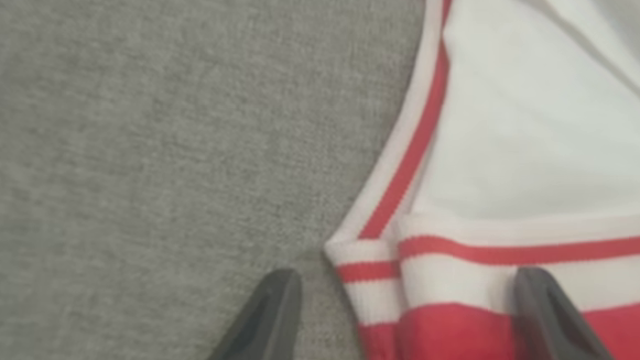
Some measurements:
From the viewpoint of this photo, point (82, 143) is ten centimetres away.
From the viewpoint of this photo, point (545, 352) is eight centimetres away.
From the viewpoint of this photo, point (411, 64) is thirteen centimetres away.
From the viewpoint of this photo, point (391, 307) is nine centimetres away.
